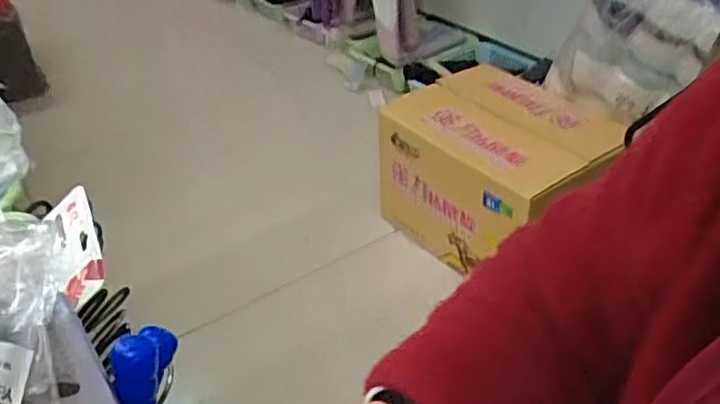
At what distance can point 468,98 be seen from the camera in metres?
1.353

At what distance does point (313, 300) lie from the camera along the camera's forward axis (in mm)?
1276

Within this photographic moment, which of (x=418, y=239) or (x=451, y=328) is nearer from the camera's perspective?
(x=451, y=328)

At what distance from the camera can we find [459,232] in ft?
4.143

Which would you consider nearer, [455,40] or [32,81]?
[455,40]

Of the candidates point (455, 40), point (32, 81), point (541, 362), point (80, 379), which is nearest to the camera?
point (541, 362)

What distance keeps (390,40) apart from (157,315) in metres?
0.907

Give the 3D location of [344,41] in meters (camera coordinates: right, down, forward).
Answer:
(-0.047, -0.489, 2.073)

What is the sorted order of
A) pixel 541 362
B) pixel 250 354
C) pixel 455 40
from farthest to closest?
pixel 455 40
pixel 250 354
pixel 541 362

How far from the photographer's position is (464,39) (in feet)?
6.893

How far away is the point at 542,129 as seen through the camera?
1271mm

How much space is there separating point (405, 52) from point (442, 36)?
0.175 metres

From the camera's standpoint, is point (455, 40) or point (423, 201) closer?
point (423, 201)

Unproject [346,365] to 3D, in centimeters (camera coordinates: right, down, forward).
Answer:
(-2.5, 29.9, 124.5)

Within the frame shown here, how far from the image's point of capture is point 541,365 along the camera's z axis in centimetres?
36.4

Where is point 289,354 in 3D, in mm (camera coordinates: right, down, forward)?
(-129, 278, 1242)

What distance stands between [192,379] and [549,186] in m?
0.696

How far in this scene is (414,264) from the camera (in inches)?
52.35

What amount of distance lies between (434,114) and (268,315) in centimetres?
49.5

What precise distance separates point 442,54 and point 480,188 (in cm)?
88.9

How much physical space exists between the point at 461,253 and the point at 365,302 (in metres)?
0.205

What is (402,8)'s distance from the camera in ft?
5.724

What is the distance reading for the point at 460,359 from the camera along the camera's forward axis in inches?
14.32
